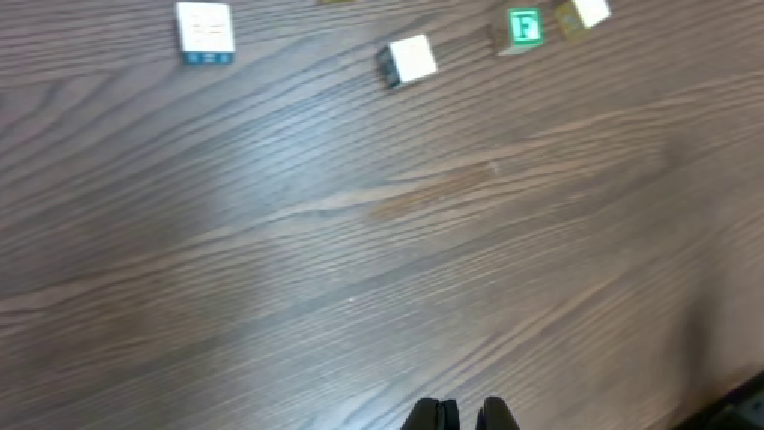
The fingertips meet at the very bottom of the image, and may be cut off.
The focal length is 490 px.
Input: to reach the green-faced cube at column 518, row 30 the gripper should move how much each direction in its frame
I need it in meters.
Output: right: 0.058 m / up: 0.059 m / forward: 0.374 m
